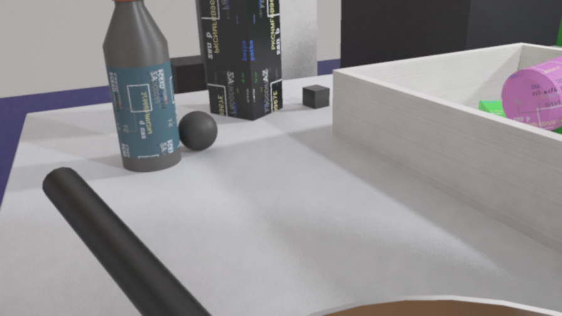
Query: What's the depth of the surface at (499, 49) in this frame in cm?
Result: Approximately 61.0 centimeters.
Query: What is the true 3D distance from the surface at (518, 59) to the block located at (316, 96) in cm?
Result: Approximately 27.4 centimeters.
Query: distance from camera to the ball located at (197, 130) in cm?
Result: Approximately 48.8 centimeters.
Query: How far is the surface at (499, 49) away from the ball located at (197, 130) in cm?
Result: Approximately 40.3 centimeters.
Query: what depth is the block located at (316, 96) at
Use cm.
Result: Approximately 63.8 centimeters.
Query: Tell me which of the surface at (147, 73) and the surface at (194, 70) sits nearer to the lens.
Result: The surface at (147, 73).
